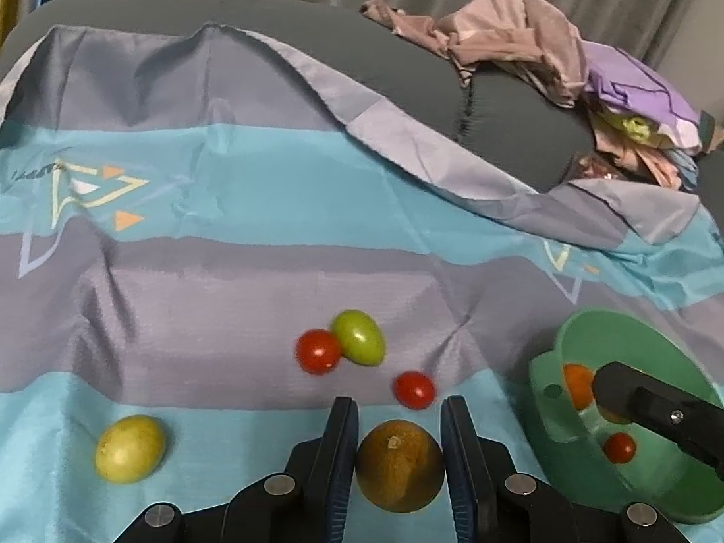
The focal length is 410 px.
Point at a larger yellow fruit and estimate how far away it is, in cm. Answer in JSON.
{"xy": [398, 460], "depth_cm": 10.7}
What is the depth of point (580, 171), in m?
0.64
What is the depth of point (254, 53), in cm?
42.8
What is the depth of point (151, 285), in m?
0.25
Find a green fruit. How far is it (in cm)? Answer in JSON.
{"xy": [355, 329], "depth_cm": 28.6}
